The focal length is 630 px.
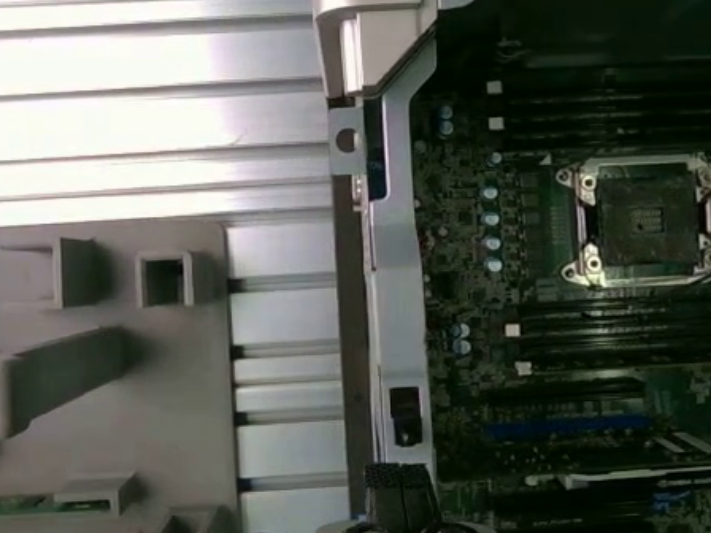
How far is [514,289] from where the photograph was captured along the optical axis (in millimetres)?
361

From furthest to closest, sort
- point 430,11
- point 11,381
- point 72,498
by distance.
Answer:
point 72,498, point 11,381, point 430,11

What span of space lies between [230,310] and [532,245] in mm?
180

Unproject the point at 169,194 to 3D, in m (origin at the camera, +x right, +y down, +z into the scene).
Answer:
(-0.112, -0.044, 0.379)

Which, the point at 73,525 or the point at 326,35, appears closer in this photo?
the point at 326,35

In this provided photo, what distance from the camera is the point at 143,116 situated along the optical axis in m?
0.38

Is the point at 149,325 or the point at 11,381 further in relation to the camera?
the point at 149,325

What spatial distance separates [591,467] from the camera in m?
0.30

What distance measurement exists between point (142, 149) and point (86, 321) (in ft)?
0.35

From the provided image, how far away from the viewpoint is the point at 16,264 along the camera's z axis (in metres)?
0.37

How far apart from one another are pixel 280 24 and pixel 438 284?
0.18 metres

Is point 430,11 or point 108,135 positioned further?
point 108,135

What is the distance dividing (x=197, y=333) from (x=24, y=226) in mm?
122

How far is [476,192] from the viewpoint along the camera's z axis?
0.36 metres

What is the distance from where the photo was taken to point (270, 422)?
38.0 cm

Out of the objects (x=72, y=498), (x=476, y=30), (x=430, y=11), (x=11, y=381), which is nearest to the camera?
(x=430, y=11)

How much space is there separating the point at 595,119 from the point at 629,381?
0.498 feet

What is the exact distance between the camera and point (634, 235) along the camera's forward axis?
1.178ft

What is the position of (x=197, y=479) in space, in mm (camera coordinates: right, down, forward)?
(-93, 125, 375)

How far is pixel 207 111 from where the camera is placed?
37.9 centimetres

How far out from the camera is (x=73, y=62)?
378 mm

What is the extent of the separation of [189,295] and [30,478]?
15.4 centimetres

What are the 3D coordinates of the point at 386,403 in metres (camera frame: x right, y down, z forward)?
(0.010, 0.045, 0.211)
